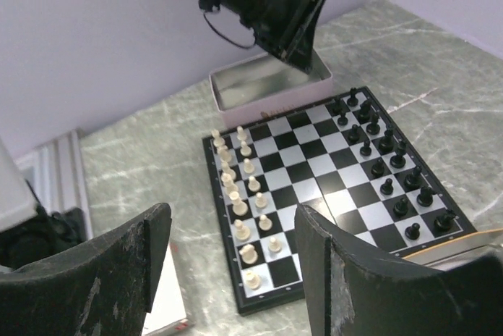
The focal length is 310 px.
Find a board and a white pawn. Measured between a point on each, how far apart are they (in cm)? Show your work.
Board: at (314, 173), depth ≈ 43.3 cm
White pawn: at (264, 224), depth ≈ 39.4 cm
Offset across the image ≈ 9.5 cm
Depth offset = 43.3 - 39.4 = 3.9 cm
Distance = √(offset across the image² + depth offset²) = √(9.5² + 3.9²) = 10.3 cm
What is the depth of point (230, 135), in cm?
50.5
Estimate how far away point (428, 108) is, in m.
0.478
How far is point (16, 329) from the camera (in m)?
0.055
